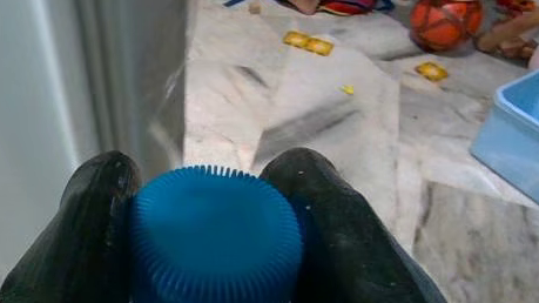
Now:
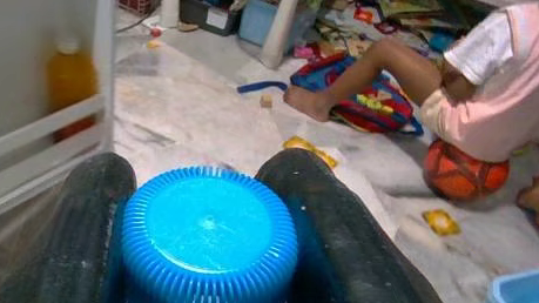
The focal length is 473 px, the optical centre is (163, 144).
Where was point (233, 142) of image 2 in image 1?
[239, 48]
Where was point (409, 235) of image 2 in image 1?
[410, 86]
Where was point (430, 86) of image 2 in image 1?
out of view
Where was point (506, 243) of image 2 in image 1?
[486, 75]
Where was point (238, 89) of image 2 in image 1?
[225, 4]
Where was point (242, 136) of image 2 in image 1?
[245, 41]
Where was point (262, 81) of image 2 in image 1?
out of view
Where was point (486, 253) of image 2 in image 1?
[473, 86]
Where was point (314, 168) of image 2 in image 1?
on the gripper
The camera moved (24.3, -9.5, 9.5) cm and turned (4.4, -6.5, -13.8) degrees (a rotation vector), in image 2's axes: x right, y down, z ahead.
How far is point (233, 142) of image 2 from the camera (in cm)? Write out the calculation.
Match in image 1: (239, 48)
Lens distortion: small
Corrected for the turn = (239, 48) rotated by (-4.4, 6.5, 13.8) degrees = (311, 111)
Shift in x = 311 − 233 = 78 px
Pixels from centre = 311 − 163 = 148 px
Depth = (focal length × move right − pixels from centre × move ahead) / shift = (473 × 24.3 − 148 × 9.5) / 78 = (11493.9 − 1406) / 78 = 10087.9 / 78 = 129.3 cm
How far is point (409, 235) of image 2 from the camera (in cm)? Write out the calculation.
Match in image 1: (410, 86)
Lens distortion: small
Corrected for the turn = (410, 86) rotated by (-4.4, 6.5, 13.8) degrees = (485, 191)
Shift in x = 485 − 409 = 76 px
Pixels from centre = 485 − 163 = 322 px
Depth = (focal length × move right − pixels from centre × move ahead) / shift = (473 × 24.3 − 322 × 9.5) / 76 = (11493.9 − 3059) / 76 = 8434.9 / 76 = 111.0 cm
